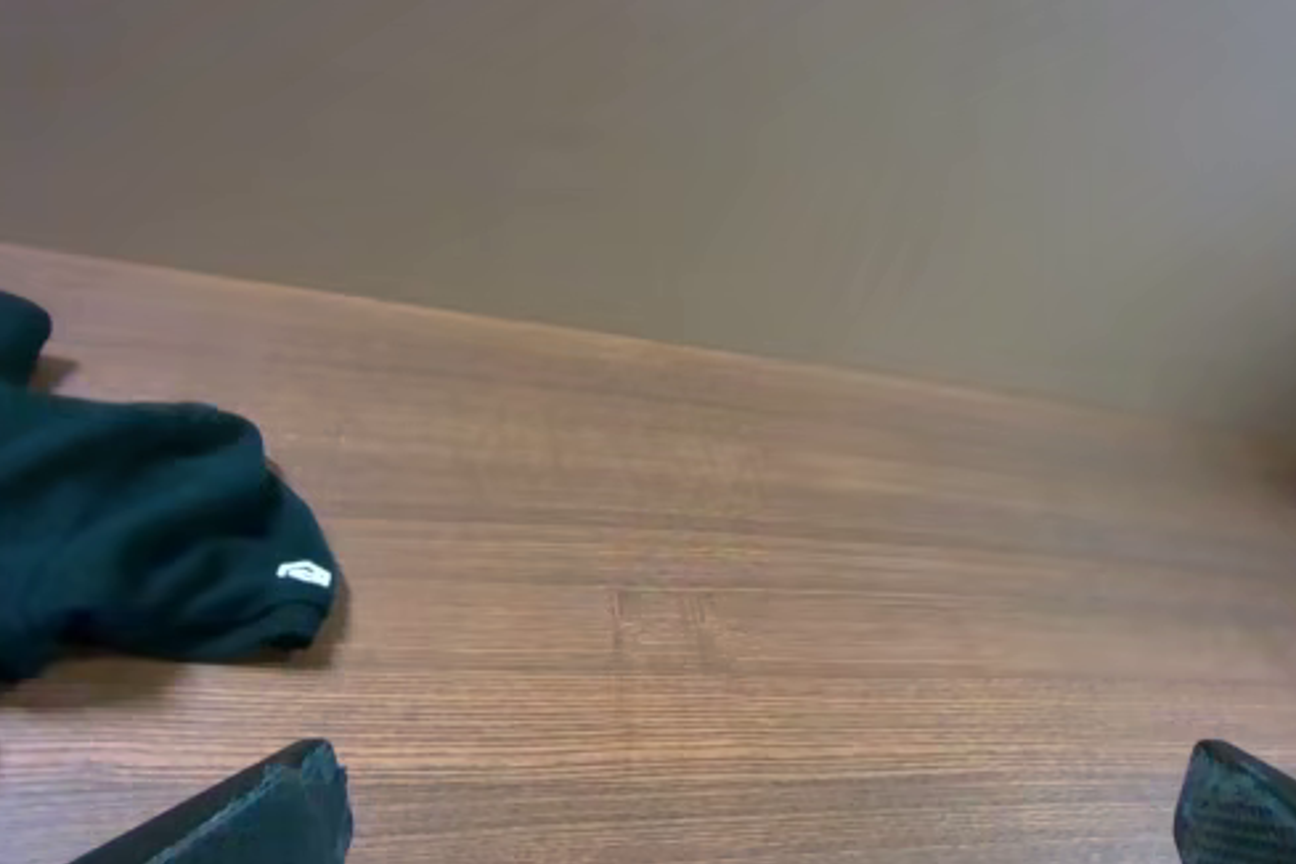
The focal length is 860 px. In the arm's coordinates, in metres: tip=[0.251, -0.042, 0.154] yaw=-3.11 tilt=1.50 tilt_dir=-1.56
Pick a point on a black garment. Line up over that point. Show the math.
Black garment: pixel (80, 541)
Spot straight below the gripper: below the picture
Offset right in the picture ≈ -0.192 m
Offset up in the picture ≈ 0.161 m
Picture right, in the arm's axes = (cos(yaw), sin(yaw)) = (cos(-3.11), sin(-3.11)) = (-1.000, -0.032)
Picture up, in the arm's axes = (-sin(yaw), cos(yaw)) = (0.032, -1.000)
Move = offset right × picture right + offset up × picture up = -0.192 × (-1.000, -0.032) + 0.161 × (0.032, -1.000) = (0.197, -0.155) m
New position = tip + move = (0.251, -0.042) + (0.197, -0.155) = (0.448, -0.197) m
Length of the move = √(0.197² + (-0.155)²) = 0.251 m
Lined up already (within 0.02 m)? 0.251 ≥ 0.02, so no
